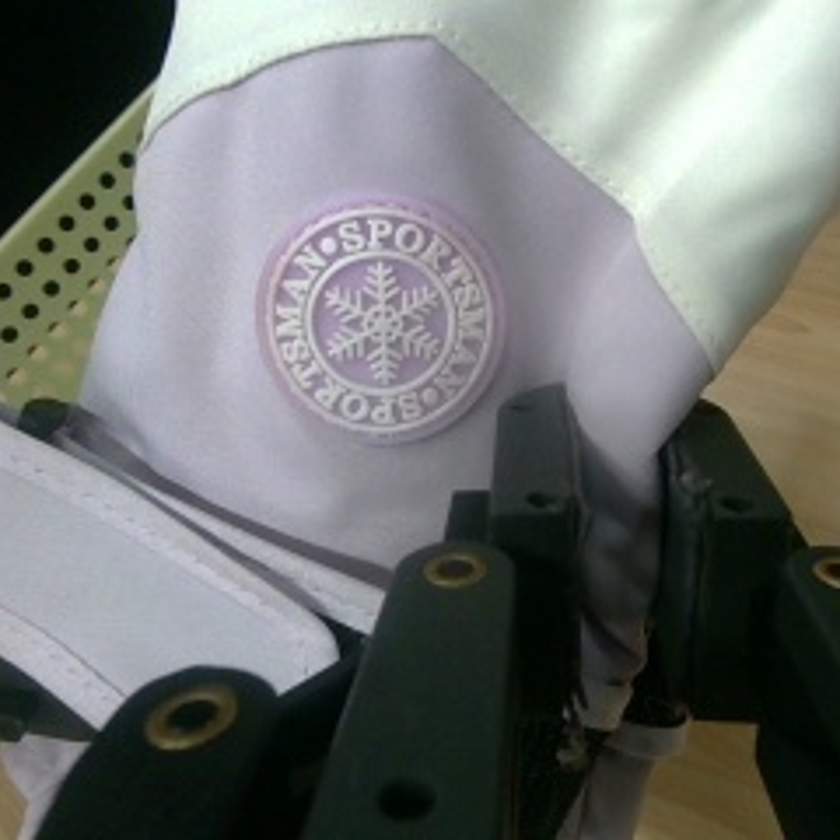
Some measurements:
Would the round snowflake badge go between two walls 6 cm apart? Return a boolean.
true
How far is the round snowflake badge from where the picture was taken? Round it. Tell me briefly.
Roughly 9 cm from the viewpoint.
